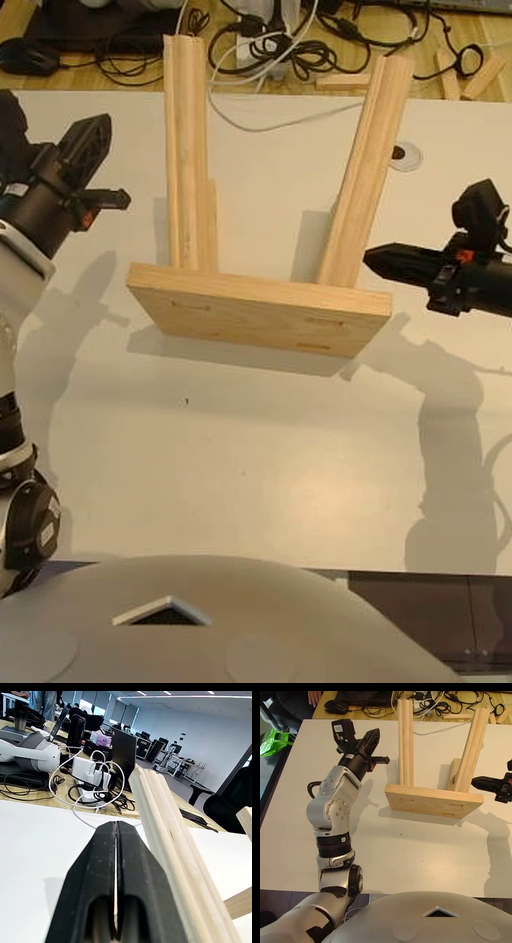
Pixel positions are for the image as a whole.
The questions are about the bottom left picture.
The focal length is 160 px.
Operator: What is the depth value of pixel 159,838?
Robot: ~12 centimeters
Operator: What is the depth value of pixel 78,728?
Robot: ~93 centimeters
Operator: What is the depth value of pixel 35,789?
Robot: ~46 centimeters
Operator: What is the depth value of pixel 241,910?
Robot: ~20 centimeters
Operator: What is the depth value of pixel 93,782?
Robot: ~55 centimeters
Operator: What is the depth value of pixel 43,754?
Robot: ~47 centimeters
